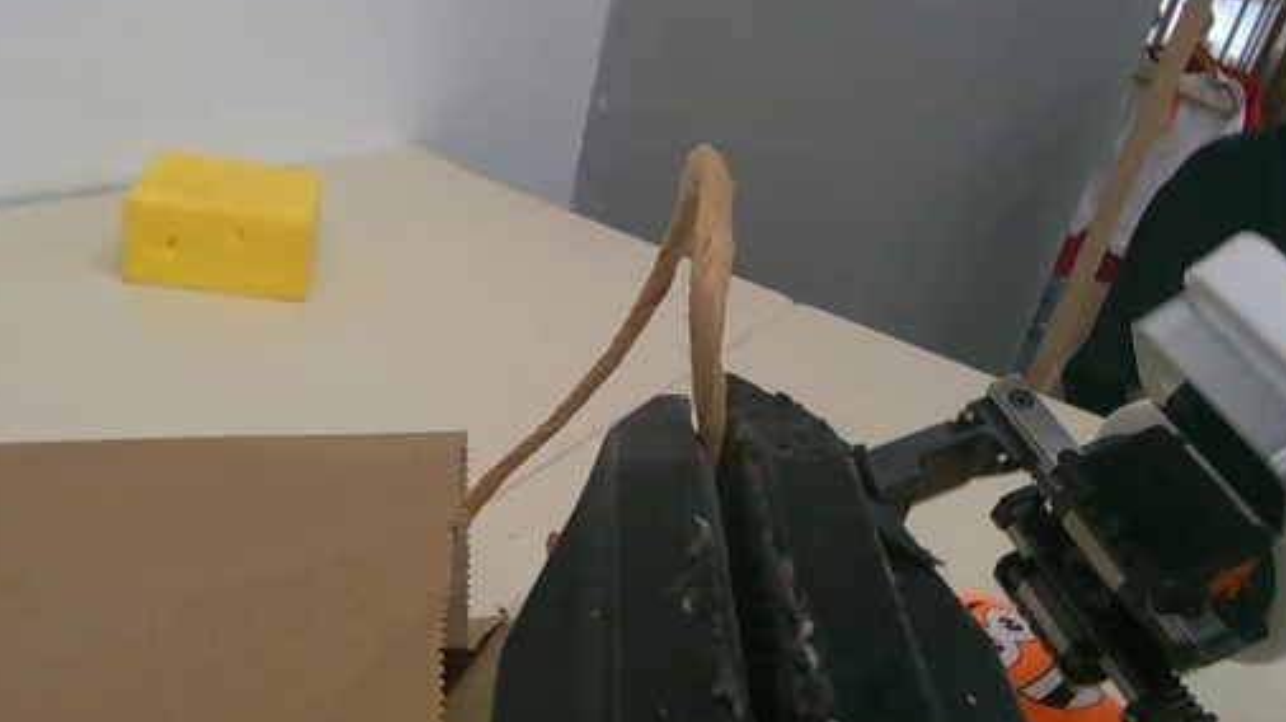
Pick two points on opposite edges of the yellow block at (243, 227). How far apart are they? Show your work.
Real size ≈ 9.5 cm
Endpoints: (124, 213), (313, 236)
Size in the image = √((313 - 124)² + (236 - 213)²) = 190 px
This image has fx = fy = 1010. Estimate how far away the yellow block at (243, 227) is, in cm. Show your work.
Depth = focal length · real size / size in the image = 1010 · 9.5 / 190 = 50.5 cm
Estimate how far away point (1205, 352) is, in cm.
15.9
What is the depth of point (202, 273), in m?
0.538
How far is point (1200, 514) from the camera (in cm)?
17.6
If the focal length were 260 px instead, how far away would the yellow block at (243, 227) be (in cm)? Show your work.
Depth = focal length · real size / size in the image = 260 · 9.5 / 190 = 13.0 cm
